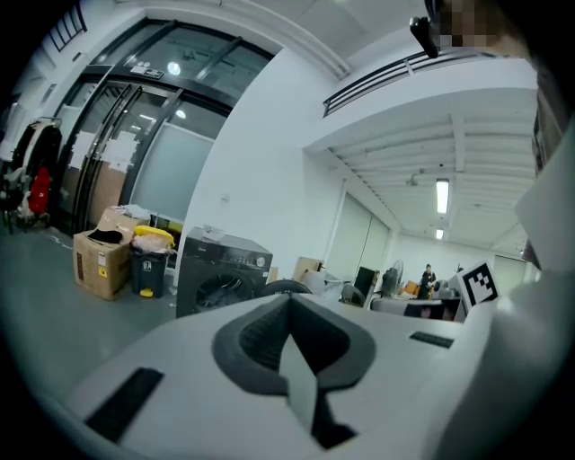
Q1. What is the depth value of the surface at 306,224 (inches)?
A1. 86.0 inches.

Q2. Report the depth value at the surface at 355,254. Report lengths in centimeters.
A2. 338.2 centimeters.

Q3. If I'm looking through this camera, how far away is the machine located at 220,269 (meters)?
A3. 0.769 meters.

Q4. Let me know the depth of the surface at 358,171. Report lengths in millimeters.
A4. 2433 millimeters.

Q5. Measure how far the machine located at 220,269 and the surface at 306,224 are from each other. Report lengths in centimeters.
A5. 162.2 centimeters.

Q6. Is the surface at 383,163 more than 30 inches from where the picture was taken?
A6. Yep.

